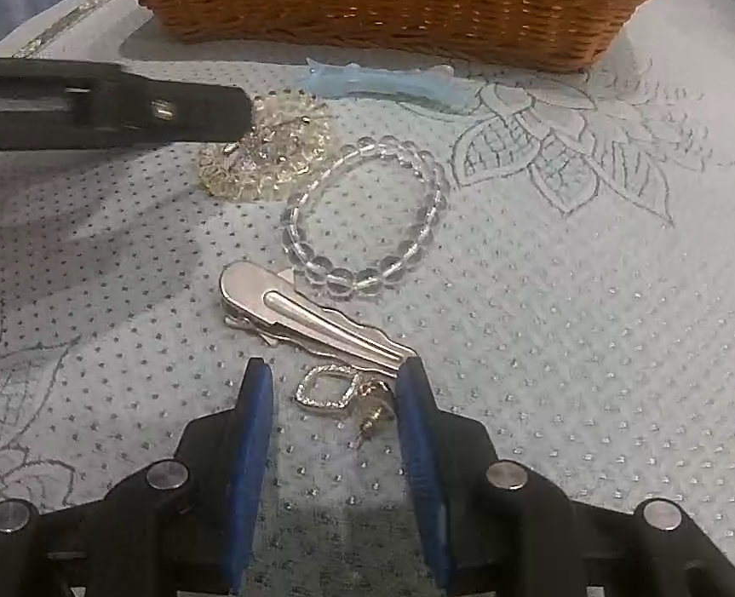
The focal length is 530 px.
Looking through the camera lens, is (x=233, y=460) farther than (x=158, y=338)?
No

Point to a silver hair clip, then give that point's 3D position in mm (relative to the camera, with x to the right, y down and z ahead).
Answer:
[314,324], at (-14, 7, 135)

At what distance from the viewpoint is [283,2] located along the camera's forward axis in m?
0.22

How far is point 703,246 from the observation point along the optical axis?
0.506ft

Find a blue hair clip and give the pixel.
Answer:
(382, 82)

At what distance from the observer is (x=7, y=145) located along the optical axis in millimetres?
89

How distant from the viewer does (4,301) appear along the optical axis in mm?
152

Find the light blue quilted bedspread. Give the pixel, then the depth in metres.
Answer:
(680, 337), 0.133 metres

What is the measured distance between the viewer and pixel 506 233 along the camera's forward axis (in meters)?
0.16

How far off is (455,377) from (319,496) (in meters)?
0.04

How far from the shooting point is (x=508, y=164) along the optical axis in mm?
180

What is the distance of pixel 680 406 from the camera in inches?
4.76

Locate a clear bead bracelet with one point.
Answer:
(370, 218)

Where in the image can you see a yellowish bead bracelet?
[267, 154]

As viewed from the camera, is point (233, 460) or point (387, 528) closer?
point (233, 460)

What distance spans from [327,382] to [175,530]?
0.07 m

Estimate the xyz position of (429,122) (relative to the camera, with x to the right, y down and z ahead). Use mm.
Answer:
(25, -69, 197)

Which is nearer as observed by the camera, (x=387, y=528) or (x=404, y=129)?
(x=387, y=528)

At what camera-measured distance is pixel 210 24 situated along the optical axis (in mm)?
246

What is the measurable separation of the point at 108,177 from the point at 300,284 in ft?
0.34

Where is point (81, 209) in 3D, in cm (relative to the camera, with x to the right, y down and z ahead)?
(-11.0, -3.3, 17.8)

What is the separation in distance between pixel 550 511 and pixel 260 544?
0.07 meters
